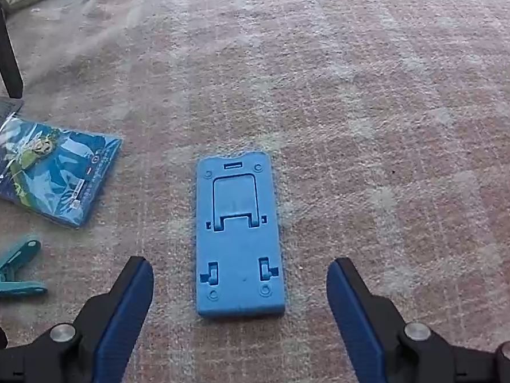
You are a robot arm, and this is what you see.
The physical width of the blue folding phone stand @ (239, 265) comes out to 3.5 cm.
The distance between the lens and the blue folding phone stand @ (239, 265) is 14.3 cm.
